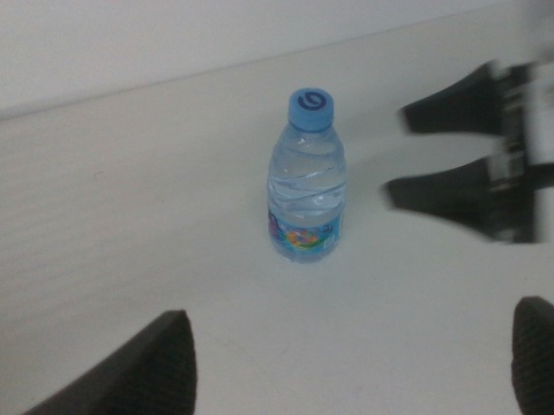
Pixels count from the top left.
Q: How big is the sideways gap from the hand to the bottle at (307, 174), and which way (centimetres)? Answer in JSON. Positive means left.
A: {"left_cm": 2.8}
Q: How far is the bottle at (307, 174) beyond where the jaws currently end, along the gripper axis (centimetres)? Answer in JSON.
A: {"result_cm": 25.8}
